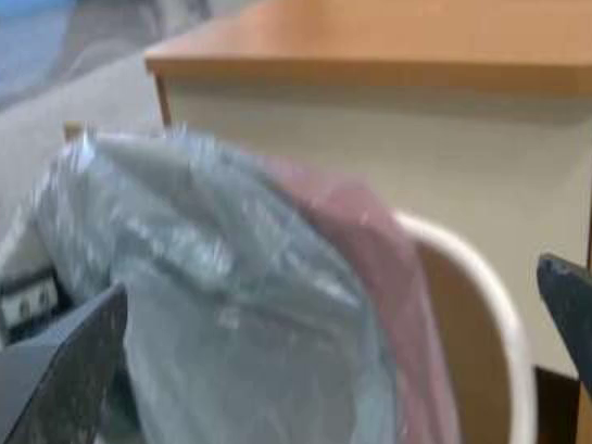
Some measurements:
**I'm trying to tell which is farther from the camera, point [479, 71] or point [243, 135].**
Point [243, 135]

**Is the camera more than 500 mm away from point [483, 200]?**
No

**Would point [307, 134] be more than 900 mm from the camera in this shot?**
No

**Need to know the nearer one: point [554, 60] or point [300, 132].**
Point [554, 60]

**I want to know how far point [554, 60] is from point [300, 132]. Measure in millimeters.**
198 mm

